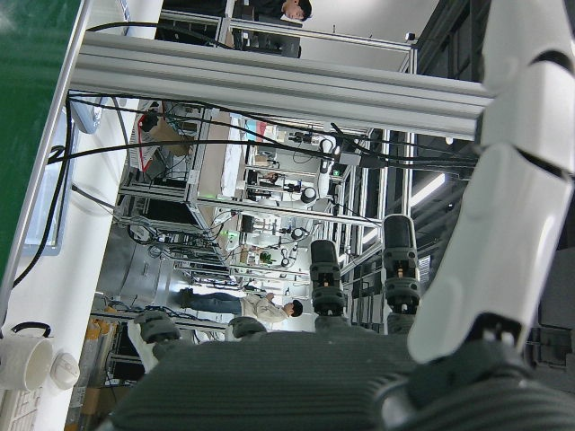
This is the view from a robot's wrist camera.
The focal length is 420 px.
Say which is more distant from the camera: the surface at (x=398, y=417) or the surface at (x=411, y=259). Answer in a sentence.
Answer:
The surface at (x=411, y=259) is more distant.
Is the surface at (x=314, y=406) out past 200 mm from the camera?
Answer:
No.
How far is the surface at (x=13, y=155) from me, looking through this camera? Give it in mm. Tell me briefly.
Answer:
Estimated at 270 mm.
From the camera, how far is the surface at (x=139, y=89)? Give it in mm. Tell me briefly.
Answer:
Looks like 480 mm.
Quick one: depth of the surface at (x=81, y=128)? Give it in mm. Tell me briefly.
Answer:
About 762 mm from the camera.
